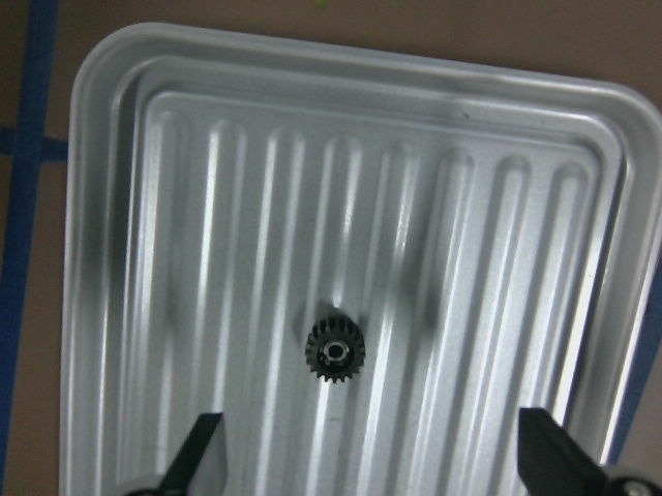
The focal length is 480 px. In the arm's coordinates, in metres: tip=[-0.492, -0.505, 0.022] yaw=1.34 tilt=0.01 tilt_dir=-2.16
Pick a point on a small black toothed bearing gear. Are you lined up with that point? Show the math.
Small black toothed bearing gear: at (334, 345)
Spot straight below the gripper: (364, 391)
Offset right in the picture ≈ -0.011 m
Offset up in the picture ≈ 0.022 m
Picture right, in the arm's axes = (cos(yaw), sin(yaw)) = (cos(1.34), sin(1.34)) = (0.229, 0.973)
Picture up, in the arm's axes = (-sin(yaw), cos(yaw)) = (-0.973, 0.229)
Move = offset right × picture right + offset up × picture up = -0.011 × (0.229, 0.973) + 0.022 × (-0.973, 0.229) = (-0.024, -0.006) m
New position = tip + move = (-0.492, -0.505) + (-0.024, -0.006) = (-0.516, -0.511) m
Length of the move = √((-0.024)² + (-0.006)²) = 0.025 m
Lined up (within 0.02 m)? 0.025 ≥ 0.02, so no
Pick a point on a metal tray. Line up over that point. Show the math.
Metal tray: at (261, 181)
Spot straight below the gripper: (364, 391)
Offset right in the picture ≈ -0.035 m
Offset up in the picture ≈ 0.081 m
Picture right, in the arm's axes = (cos(yaw), sin(yaw)) = (cos(1.34), sin(1.34)) = (0.229, 0.973)
Picture up, in the arm's axes = (-sin(yaw), cos(yaw)) = (-0.973, 0.229)
Move = offset right × picture right + offset up × picture up = -0.035 × (0.229, 0.973) + 0.081 × (-0.973, 0.229) = (-0.087, -0.016) m
New position = tip + move = (-0.492, -0.505) + (-0.087, -0.016) = (-0.579, -0.521) m
Length of the move = √((-0.087)² + (-0.016)²) = 0.088 m
Lined up before moving (within 0.02 m)? 0.088 ≥ 0.02, so no
